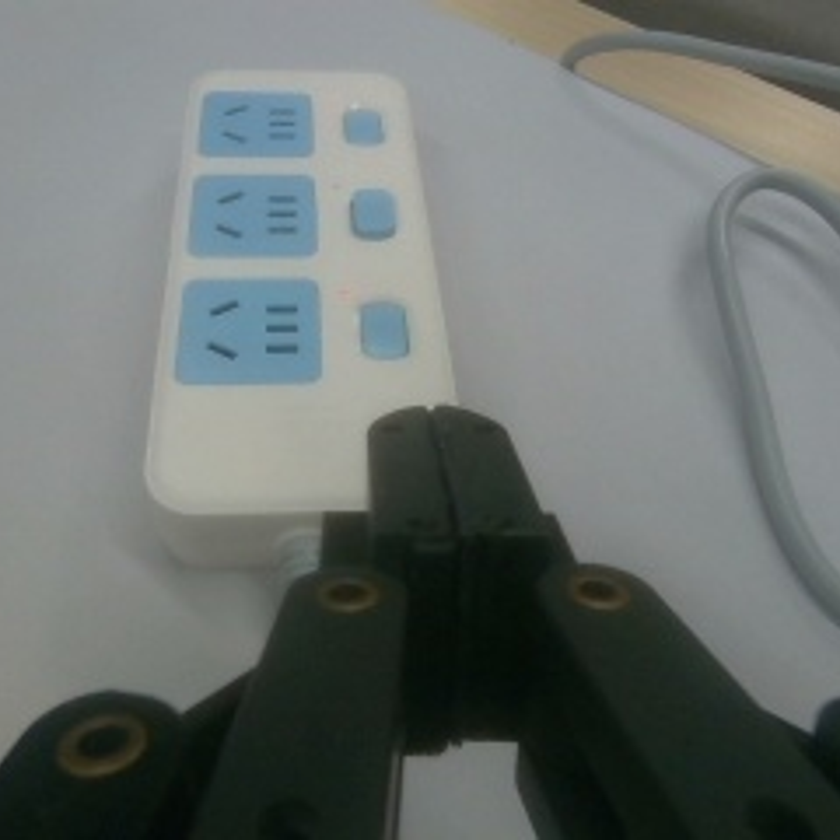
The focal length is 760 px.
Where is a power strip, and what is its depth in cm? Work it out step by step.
Location: (292, 295)
Endpoints: (162, 317), (442, 323)
Size in pixels = sqrt((442 - 162)^2 + (323 - 317)^2) = 280 px
Actual size ≈ 7.0 cm
Depth = focal length * actual size / size in pixels = 760 * 7.0 / 280 = 19.0 cm
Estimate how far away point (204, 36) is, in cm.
31.6
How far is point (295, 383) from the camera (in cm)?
17.8
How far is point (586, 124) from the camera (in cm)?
29.6
